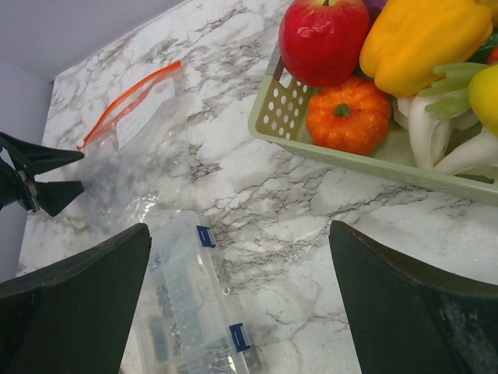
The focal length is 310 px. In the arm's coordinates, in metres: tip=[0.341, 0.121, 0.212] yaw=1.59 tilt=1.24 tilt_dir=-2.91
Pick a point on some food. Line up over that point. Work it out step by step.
Food: at (348, 116)
Spot straight below the gripper: (346, 258)
Offset right in the picture ≈ 0.030 m
Offset up in the picture ≈ 0.119 m
Picture right, in the arm's axes = (cos(yaw), sin(yaw)) = (cos(1.59), sin(1.59)) = (-0.019, 1.000)
Picture up, in the arm's axes = (-sin(yaw), cos(yaw)) = (-1.000, -0.019)
Move = offset right × picture right + offset up × picture up = 0.030 × (-0.019, 1.000) + 0.119 × (-1.000, -0.019) = (-0.120, 0.028) m
Target = tip + move = (0.341, 0.121) + (-0.120, 0.028) = (0.221, 0.149) m
Length of the move = √((-0.120)² + 0.028²) = 0.123 m
Lined up before the move (within 0.02 m)? 0.123 ≥ 0.02, so no
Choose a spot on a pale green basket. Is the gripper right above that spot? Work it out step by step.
Pale green basket: at (277, 116)
Spot straight below the gripper: (346, 258)
Offset right in the picture ≈ -0.041 m
Offset up in the picture ≈ 0.144 m
Picture right, in the arm's axes = (cos(yaw), sin(yaw)) = (cos(1.59), sin(1.59)) = (-0.019, 1.000)
Picture up, in the arm's axes = (-sin(yaw), cos(yaw)) = (-1.000, -0.019)
Move = offset right × picture right + offset up × picture up = -0.041 × (-0.019, 1.000) + 0.144 × (-1.000, -0.019) = (-0.143, -0.044) m
Target = tip + move = (0.341, 0.121) + (-0.143, -0.044) = (0.198, 0.077) m
Length of the move = √((-0.143)² + (-0.044)²) = 0.150 m
Lined up (within 0.02 m)? 0.150 ≥ 0.02, so no
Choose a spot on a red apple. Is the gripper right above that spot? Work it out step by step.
Red apple: at (322, 35)
Spot straight below the gripper: (346, 258)
Offset right in the picture ≈ 0.030 m, after correcting for the viewing angle (in raw pixels, the point is left of the landing spot)
Offset up in the picture ≈ 0.163 m
Picture right, in the arm's axes = (cos(yaw), sin(yaw)) = (cos(1.59), sin(1.59)) = (-0.019, 1.000)
Picture up, in the arm's axes = (-sin(yaw), cos(yaw)) = (-1.000, -0.019)
Move = offset right × picture right + offset up × picture up = 0.030 × (-0.019, 1.000) + 0.163 × (-1.000, -0.019) = (-0.164, 0.027) m
Target = tip + move = (0.341, 0.121) + (-0.164, 0.027) = (0.177, 0.148) m
Length of the move = √((-0.164)² + 0.027²) = 0.166 m
Lined up (within 0.02 m)? 0.166 ≥ 0.02, so no
